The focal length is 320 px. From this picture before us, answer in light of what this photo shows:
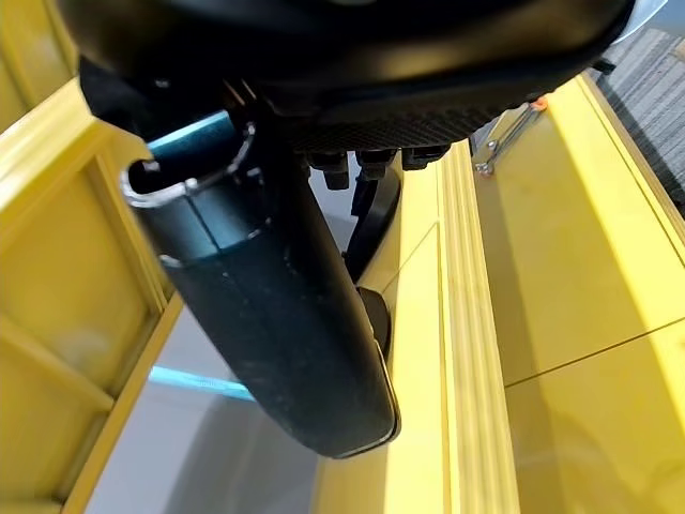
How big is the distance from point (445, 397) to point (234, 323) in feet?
0.852

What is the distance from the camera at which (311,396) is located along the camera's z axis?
78 millimetres

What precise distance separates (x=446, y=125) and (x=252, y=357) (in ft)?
0.201

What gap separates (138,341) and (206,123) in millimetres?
421

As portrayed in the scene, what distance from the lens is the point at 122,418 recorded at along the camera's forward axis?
351 mm

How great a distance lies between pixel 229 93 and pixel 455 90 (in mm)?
36

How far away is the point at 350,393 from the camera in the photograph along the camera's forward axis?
0.081m

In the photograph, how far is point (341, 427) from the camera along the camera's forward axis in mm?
87

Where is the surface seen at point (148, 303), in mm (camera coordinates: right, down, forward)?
(-240, 47, 398)

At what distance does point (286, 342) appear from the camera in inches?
2.66

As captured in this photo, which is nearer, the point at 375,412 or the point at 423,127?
the point at 423,127

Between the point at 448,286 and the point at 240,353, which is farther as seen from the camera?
the point at 448,286

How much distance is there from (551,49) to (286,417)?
0.090 metres

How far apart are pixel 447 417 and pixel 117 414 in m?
0.339

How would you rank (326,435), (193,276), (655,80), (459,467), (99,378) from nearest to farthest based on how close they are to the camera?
(193,276), (326,435), (459,467), (99,378), (655,80)

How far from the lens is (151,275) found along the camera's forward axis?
0.384 meters

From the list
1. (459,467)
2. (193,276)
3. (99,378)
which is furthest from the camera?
(99,378)

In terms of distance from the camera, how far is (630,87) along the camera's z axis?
3.070 feet

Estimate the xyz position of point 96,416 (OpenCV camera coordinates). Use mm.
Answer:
(-256, 156, 334)

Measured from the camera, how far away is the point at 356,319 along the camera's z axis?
0.077m

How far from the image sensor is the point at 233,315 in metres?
0.062

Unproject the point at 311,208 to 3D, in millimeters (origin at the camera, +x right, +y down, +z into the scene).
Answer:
(-6, -12, 65)

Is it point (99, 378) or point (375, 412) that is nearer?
point (375, 412)
